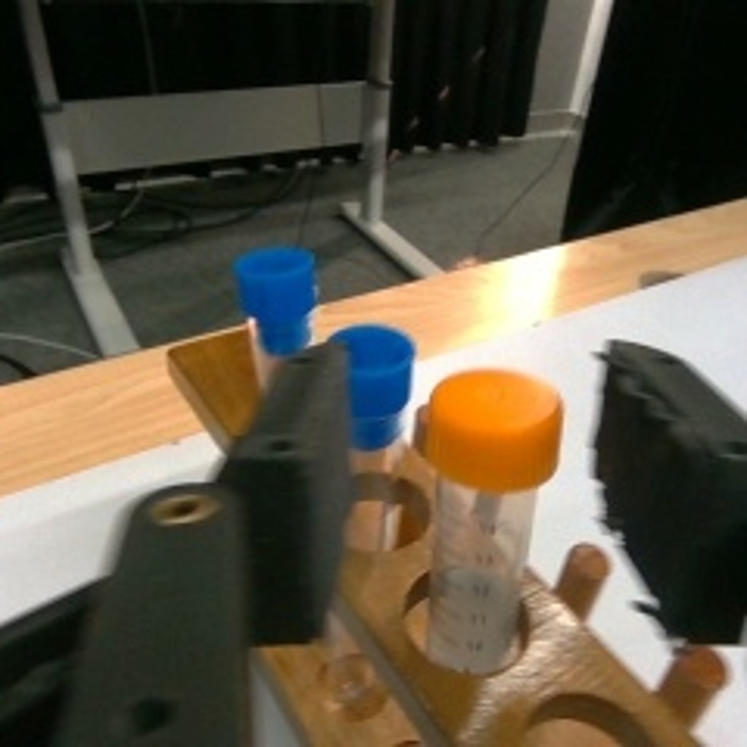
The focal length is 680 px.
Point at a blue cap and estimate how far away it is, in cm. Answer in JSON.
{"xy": [378, 347], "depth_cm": 10.7}
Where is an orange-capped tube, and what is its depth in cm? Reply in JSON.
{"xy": [493, 409], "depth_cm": 10.2}
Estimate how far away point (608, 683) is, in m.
0.114
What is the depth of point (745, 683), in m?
0.210
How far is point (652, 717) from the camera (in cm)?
11.0
